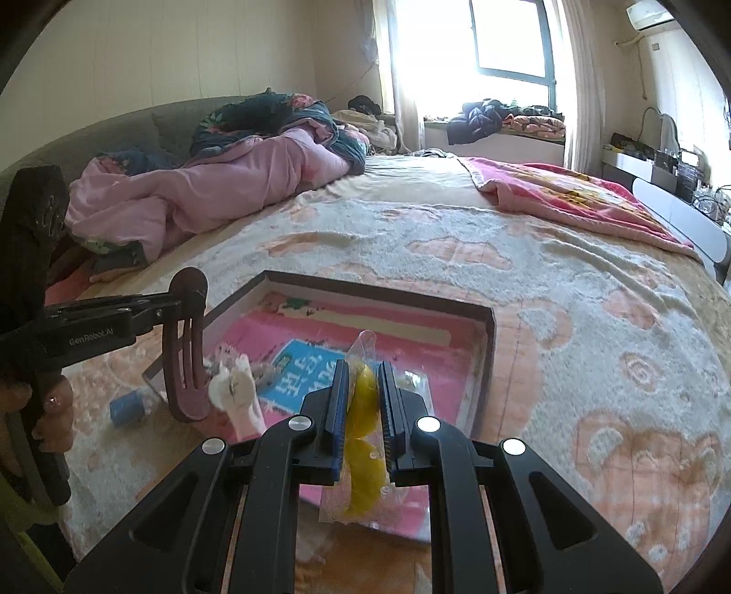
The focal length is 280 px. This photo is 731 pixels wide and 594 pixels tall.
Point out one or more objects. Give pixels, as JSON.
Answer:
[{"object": "little clear bag", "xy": [363, 347]}]

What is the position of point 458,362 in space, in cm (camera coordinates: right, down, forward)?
(9.2, 6.0, 25.6)

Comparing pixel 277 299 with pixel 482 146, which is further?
pixel 482 146

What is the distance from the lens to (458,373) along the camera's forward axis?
24.4 centimetres

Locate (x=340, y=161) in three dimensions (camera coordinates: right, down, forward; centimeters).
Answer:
(-8.5, -52.5, 97.6)

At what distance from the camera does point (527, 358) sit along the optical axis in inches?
9.74

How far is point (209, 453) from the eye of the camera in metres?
0.06

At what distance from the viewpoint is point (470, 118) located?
205.8 centimetres

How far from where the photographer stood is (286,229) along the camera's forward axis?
1.998ft

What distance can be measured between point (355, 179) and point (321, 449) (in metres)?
1.07

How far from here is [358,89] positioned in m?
2.16

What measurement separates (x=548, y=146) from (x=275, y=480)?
2.91 meters

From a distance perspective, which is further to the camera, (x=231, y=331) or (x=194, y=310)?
(x=231, y=331)

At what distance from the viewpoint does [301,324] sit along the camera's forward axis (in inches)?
12.88

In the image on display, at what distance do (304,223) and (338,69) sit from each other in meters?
2.60

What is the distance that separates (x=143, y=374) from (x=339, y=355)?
0.21 m

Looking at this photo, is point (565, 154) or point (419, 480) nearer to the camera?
point (419, 480)

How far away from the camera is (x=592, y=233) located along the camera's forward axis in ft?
1.58
